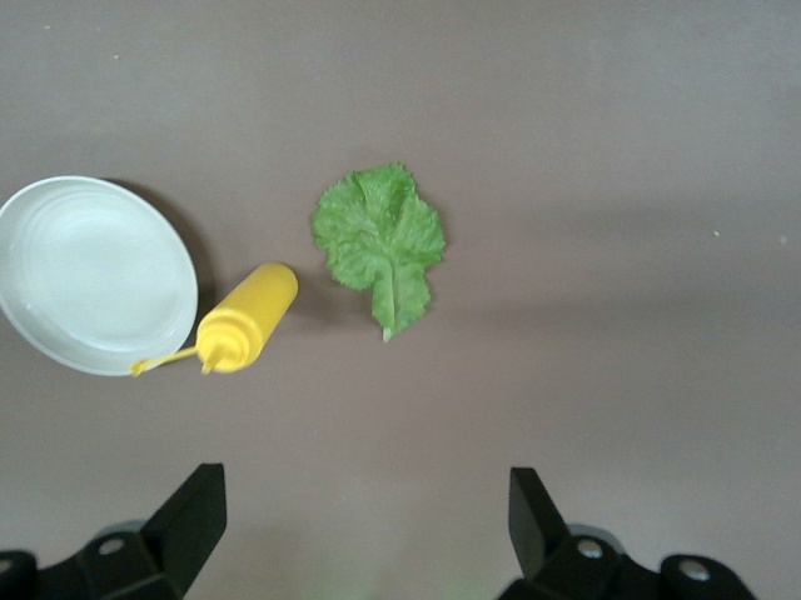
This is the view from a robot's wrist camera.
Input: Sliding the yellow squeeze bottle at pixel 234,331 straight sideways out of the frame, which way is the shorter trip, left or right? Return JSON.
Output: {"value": "left"}
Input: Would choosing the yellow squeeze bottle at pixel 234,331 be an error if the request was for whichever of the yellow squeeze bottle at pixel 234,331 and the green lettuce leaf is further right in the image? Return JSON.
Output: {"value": "yes"}
